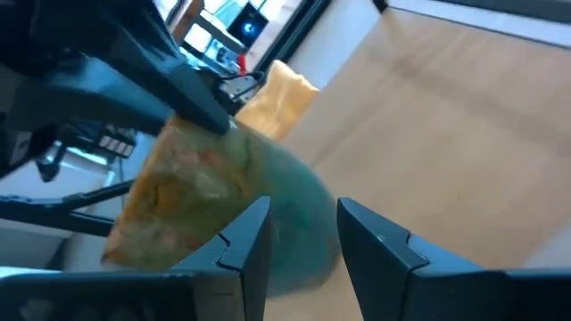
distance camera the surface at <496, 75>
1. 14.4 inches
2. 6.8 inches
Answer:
2.
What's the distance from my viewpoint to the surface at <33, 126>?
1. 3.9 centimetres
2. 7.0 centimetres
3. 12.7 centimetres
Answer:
3.
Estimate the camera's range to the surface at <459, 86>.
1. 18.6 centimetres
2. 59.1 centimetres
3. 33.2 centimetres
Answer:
1.
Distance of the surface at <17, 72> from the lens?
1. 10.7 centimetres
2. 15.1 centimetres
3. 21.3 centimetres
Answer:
1.
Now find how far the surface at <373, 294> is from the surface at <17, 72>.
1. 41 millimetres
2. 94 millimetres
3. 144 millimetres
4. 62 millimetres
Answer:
3.
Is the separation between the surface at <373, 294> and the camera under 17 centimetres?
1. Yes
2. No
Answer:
1.
